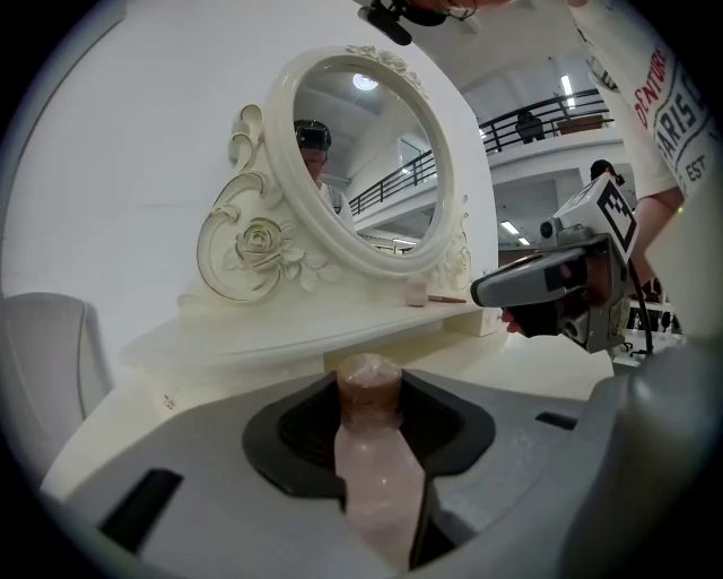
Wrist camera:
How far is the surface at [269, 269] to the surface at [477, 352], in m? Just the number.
0.407
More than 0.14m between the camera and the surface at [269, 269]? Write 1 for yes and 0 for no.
1
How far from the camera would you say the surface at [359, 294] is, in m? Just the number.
0.304
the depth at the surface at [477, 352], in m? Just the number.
0.303
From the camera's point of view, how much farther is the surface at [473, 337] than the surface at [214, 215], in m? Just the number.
0.206
